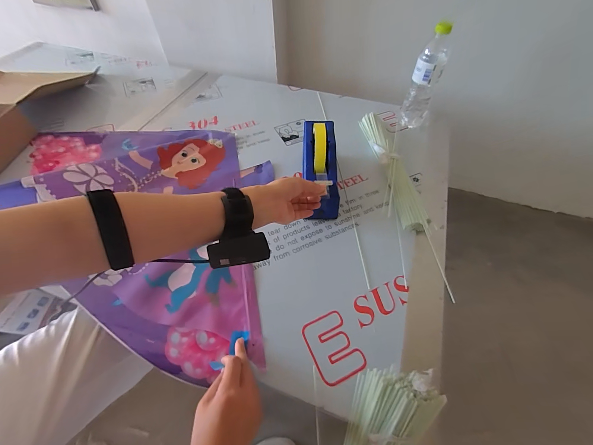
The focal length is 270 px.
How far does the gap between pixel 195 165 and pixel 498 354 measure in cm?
106.2

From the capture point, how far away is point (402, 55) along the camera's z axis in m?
0.911

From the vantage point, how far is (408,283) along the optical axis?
46.9cm

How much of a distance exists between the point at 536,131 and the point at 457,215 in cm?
43.2

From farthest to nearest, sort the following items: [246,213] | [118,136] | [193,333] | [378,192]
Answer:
[118,136] → [378,192] → [193,333] → [246,213]

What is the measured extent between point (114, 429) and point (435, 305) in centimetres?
87.0

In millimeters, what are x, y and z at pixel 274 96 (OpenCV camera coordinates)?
(-70, -400, 852)

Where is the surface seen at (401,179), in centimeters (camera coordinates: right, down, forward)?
(23.3, -9.5, 59.3)

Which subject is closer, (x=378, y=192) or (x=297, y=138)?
(x=378, y=192)

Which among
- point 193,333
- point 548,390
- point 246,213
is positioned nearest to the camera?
point 246,213

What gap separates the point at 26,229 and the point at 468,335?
110.3cm

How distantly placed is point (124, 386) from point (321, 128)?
2.064 feet

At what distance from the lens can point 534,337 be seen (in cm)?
87.7

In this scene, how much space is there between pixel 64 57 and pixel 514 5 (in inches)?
60.36

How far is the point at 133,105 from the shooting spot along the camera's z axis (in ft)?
2.723

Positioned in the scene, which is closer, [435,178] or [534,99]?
[435,178]

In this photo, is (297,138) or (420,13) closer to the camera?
(297,138)

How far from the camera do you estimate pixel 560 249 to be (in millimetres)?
1055

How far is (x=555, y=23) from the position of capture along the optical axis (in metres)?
0.828

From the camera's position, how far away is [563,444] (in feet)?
2.279

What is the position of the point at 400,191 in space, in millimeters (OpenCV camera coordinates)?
(222, -67, 571)

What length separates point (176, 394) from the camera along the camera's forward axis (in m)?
0.763

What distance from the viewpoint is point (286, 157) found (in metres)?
0.681
